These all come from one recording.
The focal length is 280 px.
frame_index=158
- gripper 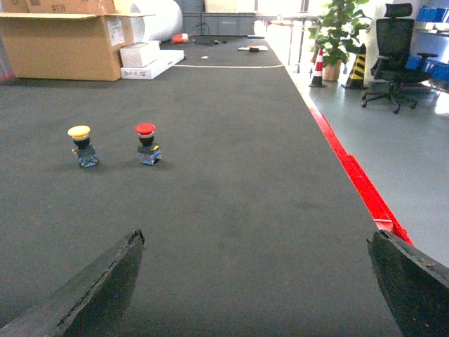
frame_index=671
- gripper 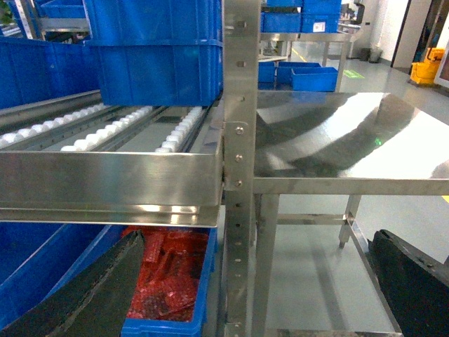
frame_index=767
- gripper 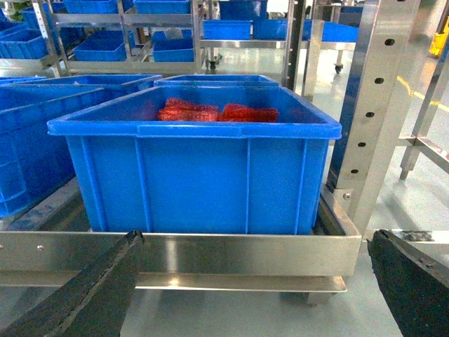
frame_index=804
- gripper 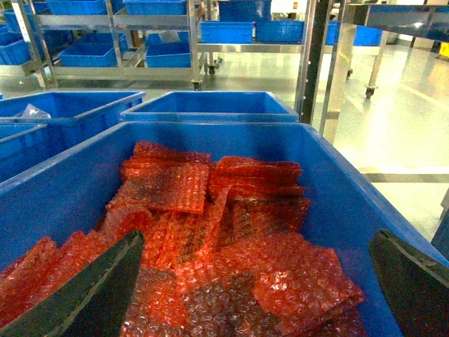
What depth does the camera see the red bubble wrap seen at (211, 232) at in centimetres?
31.6
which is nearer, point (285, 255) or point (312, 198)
point (285, 255)
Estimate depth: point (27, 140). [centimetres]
47.6
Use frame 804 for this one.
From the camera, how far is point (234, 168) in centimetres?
43.7
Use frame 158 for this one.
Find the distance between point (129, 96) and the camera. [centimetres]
101.3
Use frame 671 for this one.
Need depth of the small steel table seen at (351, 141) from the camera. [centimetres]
68.5
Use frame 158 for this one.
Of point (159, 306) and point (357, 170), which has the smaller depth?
point (159, 306)
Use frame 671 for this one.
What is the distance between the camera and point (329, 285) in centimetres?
124.1
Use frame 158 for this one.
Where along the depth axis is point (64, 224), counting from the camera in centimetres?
42.9
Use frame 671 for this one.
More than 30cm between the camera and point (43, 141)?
Yes.
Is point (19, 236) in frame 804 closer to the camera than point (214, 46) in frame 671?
Yes.
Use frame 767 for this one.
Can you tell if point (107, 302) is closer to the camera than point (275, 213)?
Yes.
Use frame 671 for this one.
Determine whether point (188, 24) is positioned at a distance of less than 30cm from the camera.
No.
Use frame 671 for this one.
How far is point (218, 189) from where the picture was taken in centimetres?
34.6
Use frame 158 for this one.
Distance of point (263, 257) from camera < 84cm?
Yes.
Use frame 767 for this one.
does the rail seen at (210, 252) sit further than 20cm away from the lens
Yes.
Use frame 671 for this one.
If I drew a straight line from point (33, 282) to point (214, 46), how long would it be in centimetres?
79.8
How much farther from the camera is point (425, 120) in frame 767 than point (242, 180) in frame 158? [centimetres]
53.4
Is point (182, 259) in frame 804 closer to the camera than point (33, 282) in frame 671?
Yes.
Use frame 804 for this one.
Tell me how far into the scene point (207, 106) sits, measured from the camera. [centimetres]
97.8
